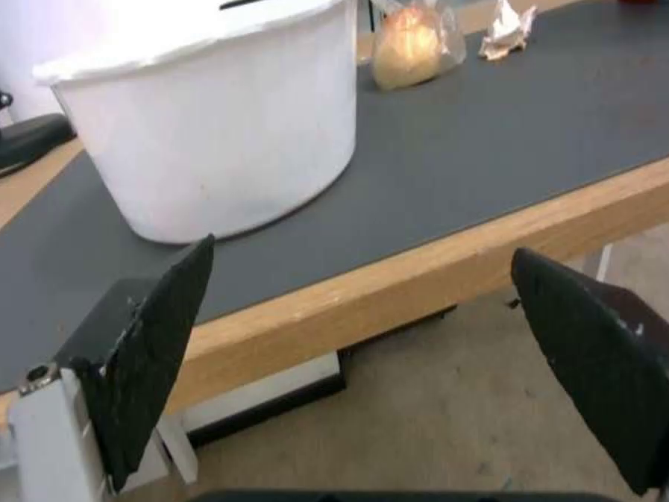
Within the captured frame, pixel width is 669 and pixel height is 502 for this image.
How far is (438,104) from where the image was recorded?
13.64 inches

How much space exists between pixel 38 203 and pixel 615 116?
502 mm

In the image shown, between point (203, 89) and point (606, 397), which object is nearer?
point (606, 397)

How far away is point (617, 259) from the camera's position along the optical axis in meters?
1.278

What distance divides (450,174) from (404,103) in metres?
0.142

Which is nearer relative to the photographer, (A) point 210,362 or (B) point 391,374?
(A) point 210,362

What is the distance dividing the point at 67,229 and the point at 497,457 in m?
0.935

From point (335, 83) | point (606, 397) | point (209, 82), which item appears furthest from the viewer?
point (335, 83)

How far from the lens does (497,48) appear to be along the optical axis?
425 mm

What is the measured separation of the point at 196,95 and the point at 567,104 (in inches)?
11.06

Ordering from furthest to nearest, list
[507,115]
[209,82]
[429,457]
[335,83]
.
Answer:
[429,457], [507,115], [335,83], [209,82]

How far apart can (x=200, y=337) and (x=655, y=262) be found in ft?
5.124

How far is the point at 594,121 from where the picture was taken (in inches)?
10.24

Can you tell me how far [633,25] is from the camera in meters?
0.406

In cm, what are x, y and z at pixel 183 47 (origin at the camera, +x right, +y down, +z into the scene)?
(-7.2, -7.2, 17.1)

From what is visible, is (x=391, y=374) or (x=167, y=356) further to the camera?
(x=391, y=374)

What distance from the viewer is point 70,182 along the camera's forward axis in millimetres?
379

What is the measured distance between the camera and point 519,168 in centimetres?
23.5

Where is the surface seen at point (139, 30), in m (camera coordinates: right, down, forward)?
(-0.373, -0.317, 0.687)

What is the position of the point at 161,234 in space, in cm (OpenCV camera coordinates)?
(-11.5, -0.8, 24.0)

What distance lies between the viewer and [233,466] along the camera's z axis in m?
1.003

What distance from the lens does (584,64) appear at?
1.139ft

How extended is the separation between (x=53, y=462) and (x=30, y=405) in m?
0.011
